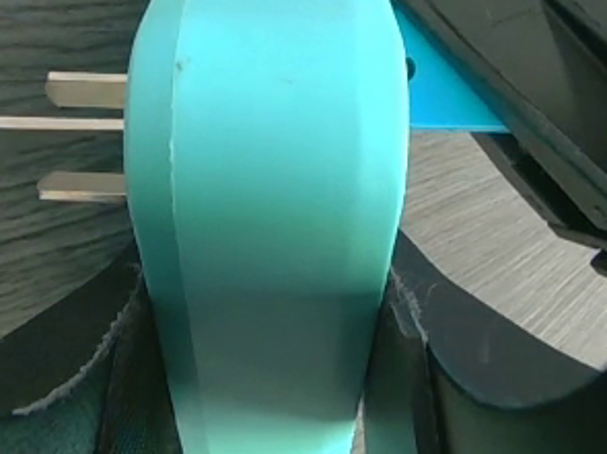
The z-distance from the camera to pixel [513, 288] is 0.343 m.
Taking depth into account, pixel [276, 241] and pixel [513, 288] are 0.264 m apart.
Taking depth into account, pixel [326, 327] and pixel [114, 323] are 0.030 m apart.
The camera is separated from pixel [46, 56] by 0.160 m.
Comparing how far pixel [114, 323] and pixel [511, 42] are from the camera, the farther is pixel [511, 42].
